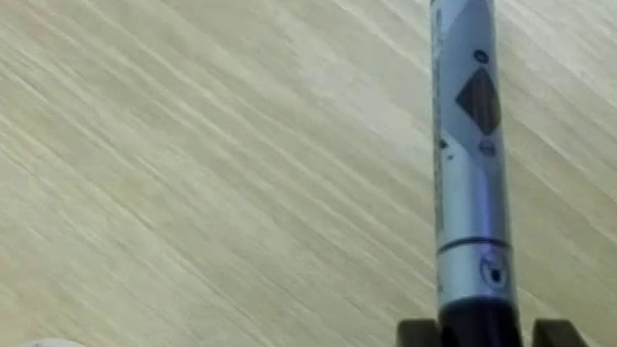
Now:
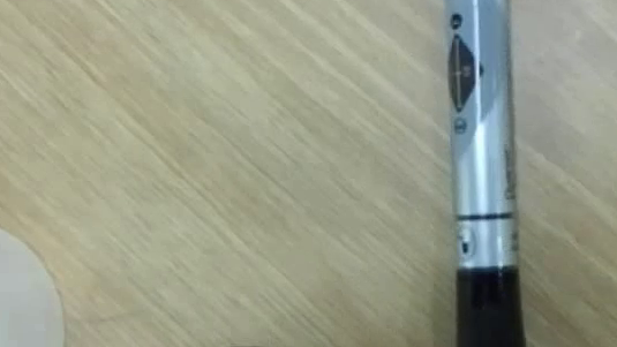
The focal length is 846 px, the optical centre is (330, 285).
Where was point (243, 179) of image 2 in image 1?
[272, 298]
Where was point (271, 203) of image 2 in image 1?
[295, 316]
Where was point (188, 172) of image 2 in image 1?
[227, 294]
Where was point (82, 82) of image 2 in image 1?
[136, 227]
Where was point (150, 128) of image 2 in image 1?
[194, 261]
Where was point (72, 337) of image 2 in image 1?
out of view
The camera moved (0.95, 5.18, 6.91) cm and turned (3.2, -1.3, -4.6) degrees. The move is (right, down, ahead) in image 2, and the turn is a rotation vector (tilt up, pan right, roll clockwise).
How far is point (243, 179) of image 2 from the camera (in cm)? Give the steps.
Match in image 1: (272, 298)
Lens distortion: small
With the camera's turn undone = (272, 298) rotated by (-3.2, 1.3, 4.6) degrees = (288, 341)
Shift in y = 341 - 179 = 162 px
Pixels from centre = 341 - 285 = 56 px
Depth = (focal length * move down - pixels from centre * move ahead) / shift = (846 * 5.18 - 56 * 6.91) / 162 = (4382.28 - 386.96) / 162 = 3995.32 / 162 = 24.7 cm
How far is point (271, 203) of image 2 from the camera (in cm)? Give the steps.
Match in image 1: (295, 316)
Lens distortion: small
With the camera's turn undone = (295, 316) rotated by (-3.2, 1.3, 4.6) degrees = (310, 361)
Shift in y = 361 - 203 = 158 px
Pixels from centre = 361 - 285 = 76 px
Depth = (focal length * move down - pixels from centre * move ahead) / shift = (846 * 5.18 - 76 * 6.91) / 158 = (4382.28 - 525.16) / 158 = 3857.12 / 158 = 24.4 cm
